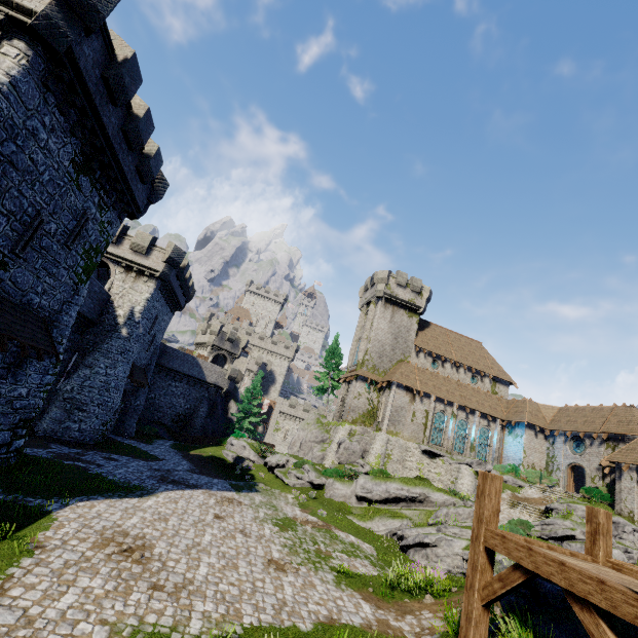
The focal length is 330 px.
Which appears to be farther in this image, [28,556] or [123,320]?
[123,320]

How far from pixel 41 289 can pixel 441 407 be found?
121ft

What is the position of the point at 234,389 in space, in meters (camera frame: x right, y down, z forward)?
(-13.11, 11.08, 51.00)

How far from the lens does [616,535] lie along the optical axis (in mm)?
23574

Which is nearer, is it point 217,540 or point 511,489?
point 217,540

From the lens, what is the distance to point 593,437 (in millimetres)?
31678

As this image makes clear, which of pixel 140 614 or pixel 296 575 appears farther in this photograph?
pixel 296 575

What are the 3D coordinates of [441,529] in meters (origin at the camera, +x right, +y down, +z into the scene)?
(6.92, 11.94, 18.50)

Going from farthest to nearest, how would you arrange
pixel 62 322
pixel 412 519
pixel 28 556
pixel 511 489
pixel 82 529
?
pixel 511 489, pixel 412 519, pixel 62 322, pixel 82 529, pixel 28 556

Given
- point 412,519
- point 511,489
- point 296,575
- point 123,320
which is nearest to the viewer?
point 296,575

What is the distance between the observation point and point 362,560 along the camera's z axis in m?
15.5

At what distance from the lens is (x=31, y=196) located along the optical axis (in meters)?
12.1

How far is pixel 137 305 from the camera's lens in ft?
91.2

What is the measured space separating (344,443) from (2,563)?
29.8 m

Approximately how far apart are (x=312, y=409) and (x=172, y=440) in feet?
102

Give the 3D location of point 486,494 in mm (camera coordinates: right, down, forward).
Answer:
(3478, 3654, 6802)

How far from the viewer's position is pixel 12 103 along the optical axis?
10.1m

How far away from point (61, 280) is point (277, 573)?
619 inches

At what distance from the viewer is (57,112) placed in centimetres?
1186

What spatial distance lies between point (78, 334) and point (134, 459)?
1064cm

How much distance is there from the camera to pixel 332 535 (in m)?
18.1

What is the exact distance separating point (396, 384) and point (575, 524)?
18.1 metres

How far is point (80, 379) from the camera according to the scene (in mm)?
24661
